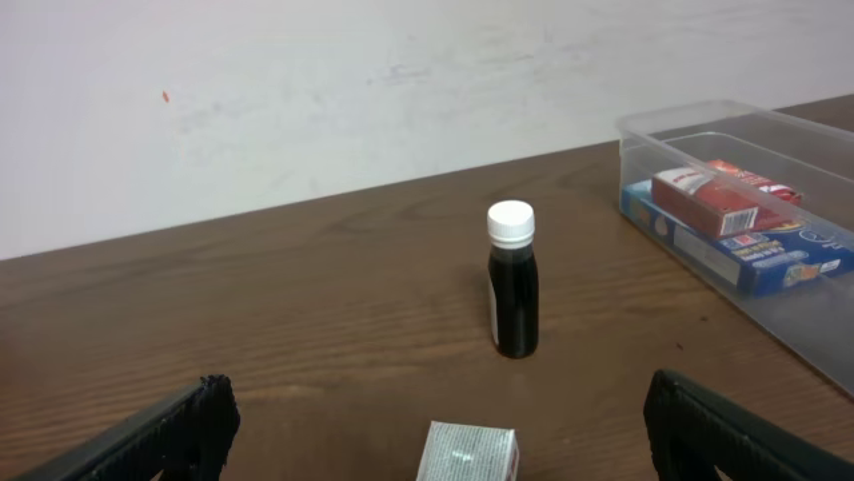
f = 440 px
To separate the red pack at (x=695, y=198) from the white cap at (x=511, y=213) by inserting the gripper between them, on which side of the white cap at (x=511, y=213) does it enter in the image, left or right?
Right.
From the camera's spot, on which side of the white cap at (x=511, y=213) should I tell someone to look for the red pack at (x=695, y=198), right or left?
Right.
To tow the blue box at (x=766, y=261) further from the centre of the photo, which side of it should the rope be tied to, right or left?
Right.
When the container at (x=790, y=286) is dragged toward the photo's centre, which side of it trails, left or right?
Right.
